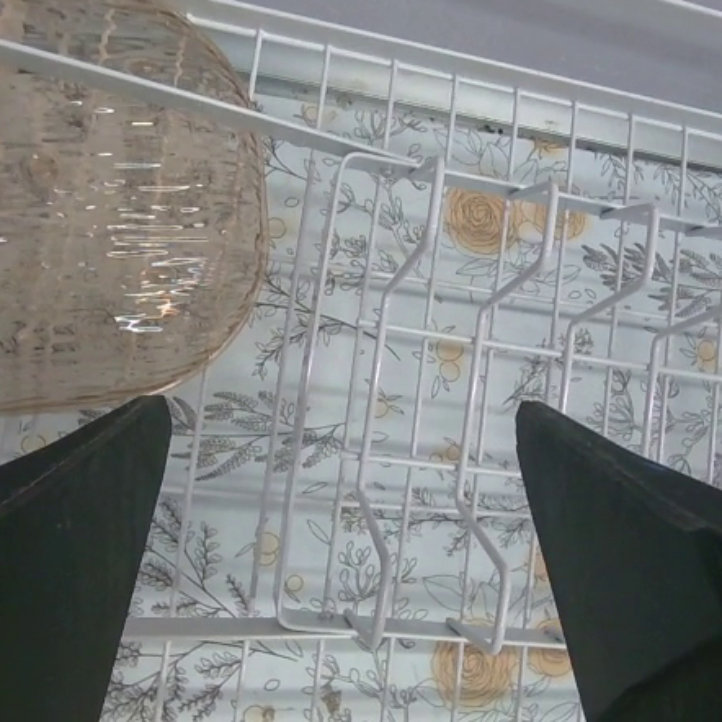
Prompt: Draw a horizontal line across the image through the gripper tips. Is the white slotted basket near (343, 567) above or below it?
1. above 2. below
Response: 2

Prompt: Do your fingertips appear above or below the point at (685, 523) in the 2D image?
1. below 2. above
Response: 2

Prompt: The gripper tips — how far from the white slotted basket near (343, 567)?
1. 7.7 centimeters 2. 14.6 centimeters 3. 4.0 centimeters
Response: 2

